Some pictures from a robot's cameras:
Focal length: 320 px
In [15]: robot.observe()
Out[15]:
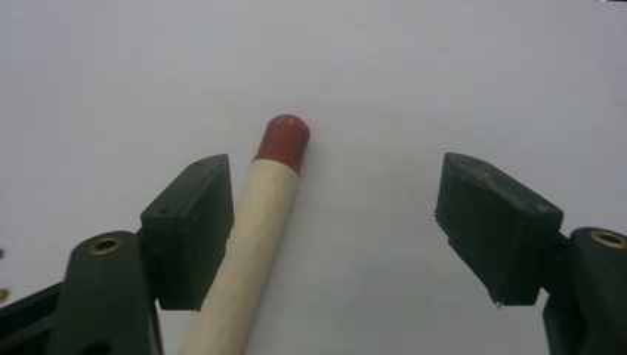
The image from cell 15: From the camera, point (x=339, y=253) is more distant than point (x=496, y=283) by 65mm.
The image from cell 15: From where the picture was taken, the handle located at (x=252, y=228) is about 135mm away.
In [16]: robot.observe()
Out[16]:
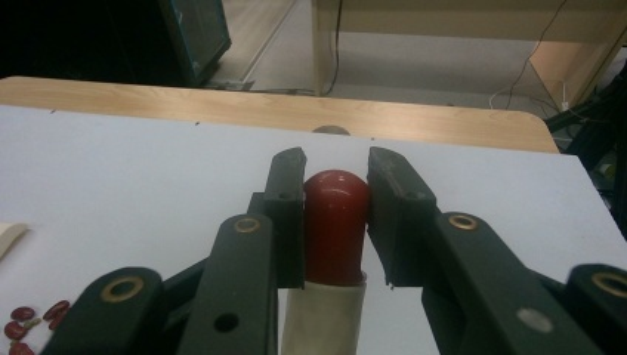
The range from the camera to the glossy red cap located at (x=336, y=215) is 91mm.
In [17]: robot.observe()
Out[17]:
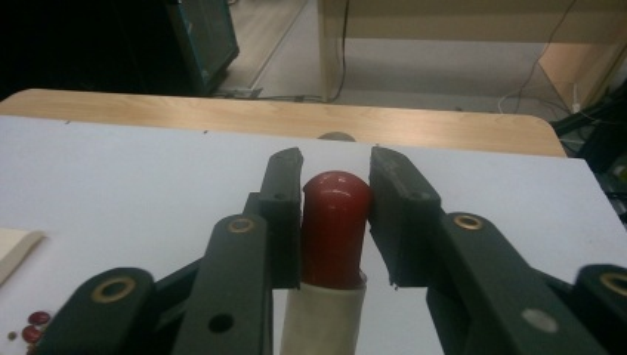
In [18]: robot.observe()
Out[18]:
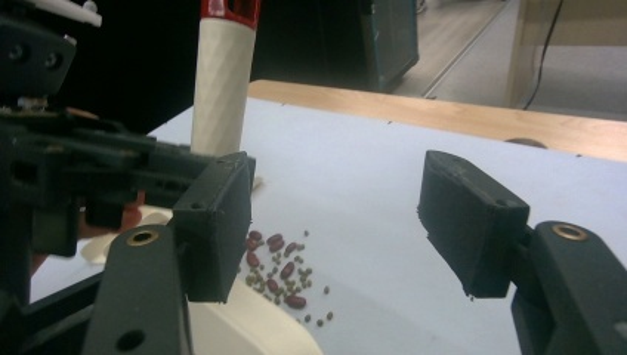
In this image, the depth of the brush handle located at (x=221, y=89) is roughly 135mm.
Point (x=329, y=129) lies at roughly 444mm from the camera.
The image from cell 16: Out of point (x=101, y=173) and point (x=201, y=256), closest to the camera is point (x=201, y=256).
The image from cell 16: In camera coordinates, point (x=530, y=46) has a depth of 1930mm.
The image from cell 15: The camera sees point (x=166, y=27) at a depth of 235mm.
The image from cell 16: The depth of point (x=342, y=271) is 94mm.
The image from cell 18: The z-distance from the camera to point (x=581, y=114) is 1327mm.
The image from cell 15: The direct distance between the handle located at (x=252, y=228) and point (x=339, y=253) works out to 40mm.
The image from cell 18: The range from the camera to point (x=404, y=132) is 396mm.
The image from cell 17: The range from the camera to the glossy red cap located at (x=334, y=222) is 90mm.
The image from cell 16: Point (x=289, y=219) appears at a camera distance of 77mm.
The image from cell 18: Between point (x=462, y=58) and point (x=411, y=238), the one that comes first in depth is point (x=411, y=238).
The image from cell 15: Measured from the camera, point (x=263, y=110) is 187mm away.
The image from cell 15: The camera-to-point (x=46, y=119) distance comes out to 193mm.
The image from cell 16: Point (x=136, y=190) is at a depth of 300mm.
